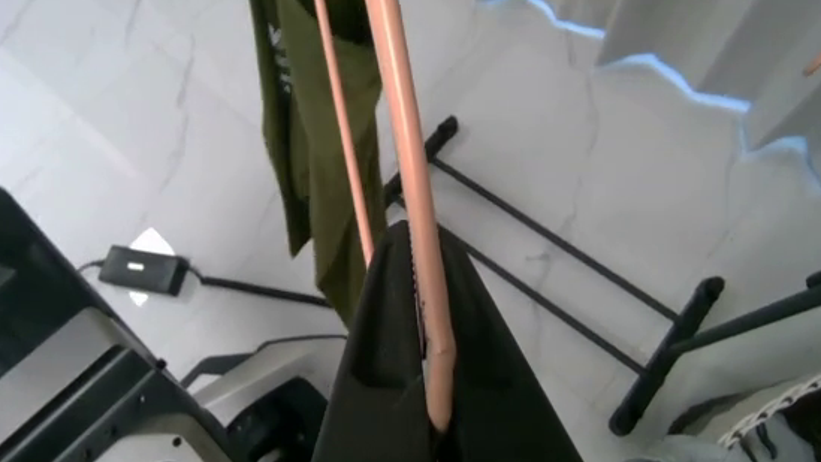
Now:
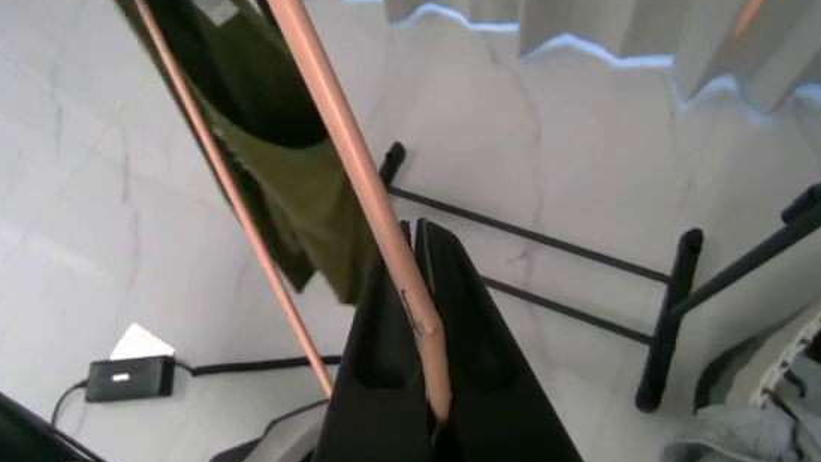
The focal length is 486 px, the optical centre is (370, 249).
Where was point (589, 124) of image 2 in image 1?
[646, 149]
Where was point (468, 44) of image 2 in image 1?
[550, 39]
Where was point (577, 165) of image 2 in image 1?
[622, 185]
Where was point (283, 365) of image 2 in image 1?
[284, 296]
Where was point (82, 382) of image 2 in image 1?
[100, 261]
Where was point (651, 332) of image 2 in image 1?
[644, 363]
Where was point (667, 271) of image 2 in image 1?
[678, 310]
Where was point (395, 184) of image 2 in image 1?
[439, 156]
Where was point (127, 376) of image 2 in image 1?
[142, 266]
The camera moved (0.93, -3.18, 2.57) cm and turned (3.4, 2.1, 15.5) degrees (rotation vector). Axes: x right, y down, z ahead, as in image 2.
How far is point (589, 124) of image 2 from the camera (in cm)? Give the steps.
Same point in image 1: (646, 149)
Lens distortion: small
Without the rotation = (646, 149) rotated by (-3.4, -2.1, -15.5) degrees = (588, 115)
Disparity in y = 115 - 124 = -9 px, too small to triangulate
Depth by eye ≈ 120.6 cm
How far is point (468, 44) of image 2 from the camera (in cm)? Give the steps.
Same point in image 1: (550, 39)
Lens distortion: small
Without the rotation = (550, 39) rotated by (-3.4, -2.1, -15.5) degrees = (470, 38)
Disparity in y = 38 - 44 = -6 px, too small to triangulate
Depth by eye ≈ 137.8 cm
